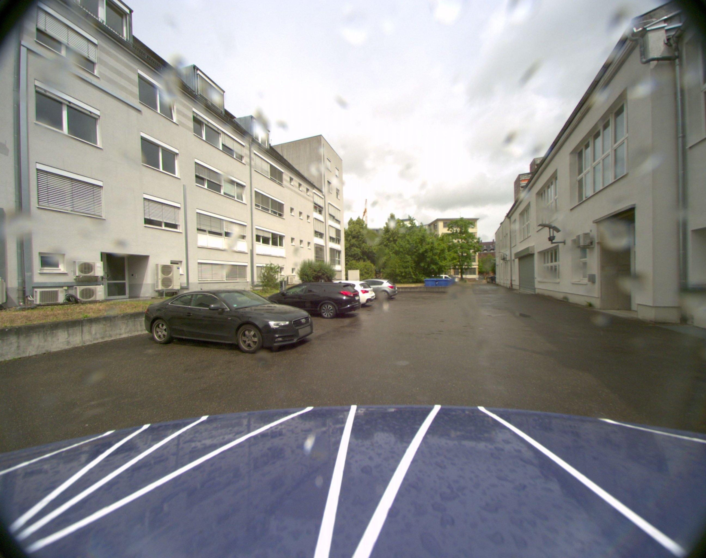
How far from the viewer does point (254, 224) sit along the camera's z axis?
778 inches

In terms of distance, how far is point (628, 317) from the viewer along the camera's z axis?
841 centimetres

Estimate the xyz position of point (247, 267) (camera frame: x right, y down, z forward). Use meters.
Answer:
(-8.20, -1.11, 19.10)

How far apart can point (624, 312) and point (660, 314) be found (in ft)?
9.79

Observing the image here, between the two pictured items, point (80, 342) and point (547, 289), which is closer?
point (80, 342)

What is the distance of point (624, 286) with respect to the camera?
9348 millimetres

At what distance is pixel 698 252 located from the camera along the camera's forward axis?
6.34 metres

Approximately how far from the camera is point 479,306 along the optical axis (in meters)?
13.3

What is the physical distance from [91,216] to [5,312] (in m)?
4.59

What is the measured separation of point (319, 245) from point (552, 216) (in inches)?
888

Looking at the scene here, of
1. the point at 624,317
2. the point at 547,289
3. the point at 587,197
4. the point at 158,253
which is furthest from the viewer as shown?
the point at 547,289

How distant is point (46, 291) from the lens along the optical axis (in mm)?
9183

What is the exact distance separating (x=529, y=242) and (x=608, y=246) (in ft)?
40.6

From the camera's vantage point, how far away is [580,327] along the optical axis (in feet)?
24.1

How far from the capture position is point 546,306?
11.6 metres

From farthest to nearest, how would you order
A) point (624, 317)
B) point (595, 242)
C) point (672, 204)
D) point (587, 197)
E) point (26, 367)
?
1. point (587, 197)
2. point (595, 242)
3. point (624, 317)
4. point (672, 204)
5. point (26, 367)

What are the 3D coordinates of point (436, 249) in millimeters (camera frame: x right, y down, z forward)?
(10204, -3963, 30715)

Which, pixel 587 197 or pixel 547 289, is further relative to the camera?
pixel 547 289

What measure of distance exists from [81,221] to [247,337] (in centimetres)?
1071

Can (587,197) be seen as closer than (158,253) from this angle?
Yes

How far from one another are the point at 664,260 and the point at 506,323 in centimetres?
420

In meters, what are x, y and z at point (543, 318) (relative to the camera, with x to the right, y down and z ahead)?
(7.05, 1.35, 9.25)

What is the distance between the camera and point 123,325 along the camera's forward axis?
271 inches
